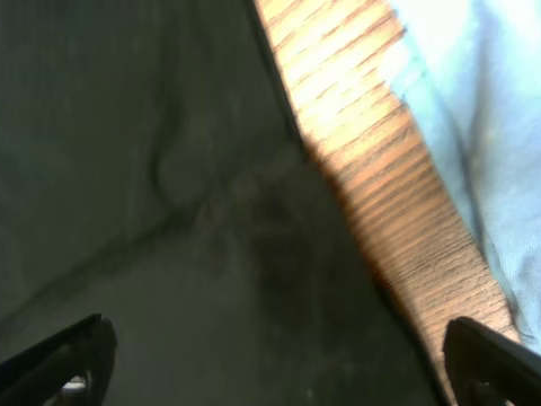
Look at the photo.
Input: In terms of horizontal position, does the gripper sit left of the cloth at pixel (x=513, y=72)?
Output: yes
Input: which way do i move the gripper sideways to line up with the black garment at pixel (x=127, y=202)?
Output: left
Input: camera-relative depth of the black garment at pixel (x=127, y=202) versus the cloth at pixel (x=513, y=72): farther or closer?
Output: farther
